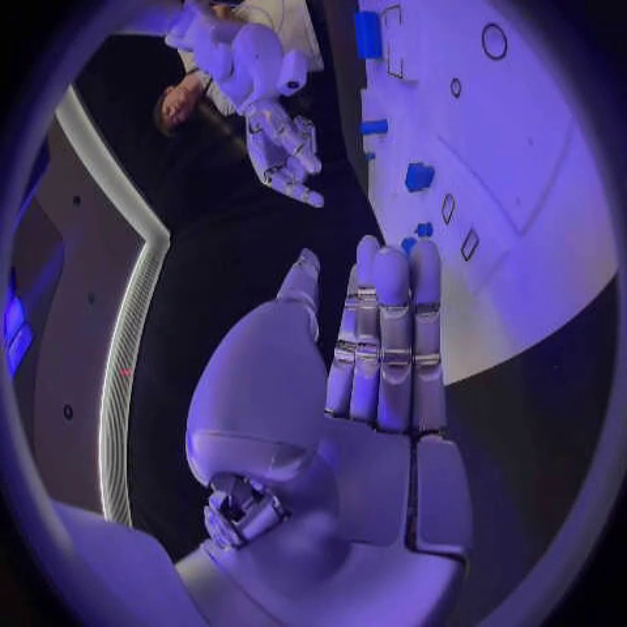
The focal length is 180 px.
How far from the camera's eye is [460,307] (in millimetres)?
148

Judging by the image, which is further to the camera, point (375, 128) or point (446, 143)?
point (375, 128)

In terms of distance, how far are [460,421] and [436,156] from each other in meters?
0.241

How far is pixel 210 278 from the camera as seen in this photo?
918 mm

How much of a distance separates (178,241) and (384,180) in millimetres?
1627

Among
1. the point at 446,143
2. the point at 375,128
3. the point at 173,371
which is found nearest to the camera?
the point at 446,143

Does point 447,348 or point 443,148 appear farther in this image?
point 447,348

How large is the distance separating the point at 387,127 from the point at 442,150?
0.402ft

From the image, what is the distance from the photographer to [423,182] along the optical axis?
0.471 feet

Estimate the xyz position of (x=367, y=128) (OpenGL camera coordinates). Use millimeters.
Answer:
(72, 212, -194)

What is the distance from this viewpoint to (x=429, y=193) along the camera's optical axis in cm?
15.6

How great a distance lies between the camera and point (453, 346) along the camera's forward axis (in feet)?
0.557

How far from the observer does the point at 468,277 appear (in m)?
0.126

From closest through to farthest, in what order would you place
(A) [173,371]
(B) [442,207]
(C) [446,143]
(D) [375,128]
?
(C) [446,143], (B) [442,207], (D) [375,128], (A) [173,371]

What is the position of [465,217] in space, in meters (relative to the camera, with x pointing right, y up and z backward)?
(0.125, 0.065, -0.109)

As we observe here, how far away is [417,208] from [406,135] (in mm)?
77

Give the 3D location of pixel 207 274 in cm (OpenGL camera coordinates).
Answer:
(-66.1, 18.7, -93.8)

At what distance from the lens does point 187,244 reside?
113.1 cm

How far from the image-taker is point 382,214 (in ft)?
1.114

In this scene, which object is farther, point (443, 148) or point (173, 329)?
point (173, 329)

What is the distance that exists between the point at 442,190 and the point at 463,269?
0.065m

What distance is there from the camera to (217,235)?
1076 millimetres

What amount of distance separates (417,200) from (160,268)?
5.637 feet
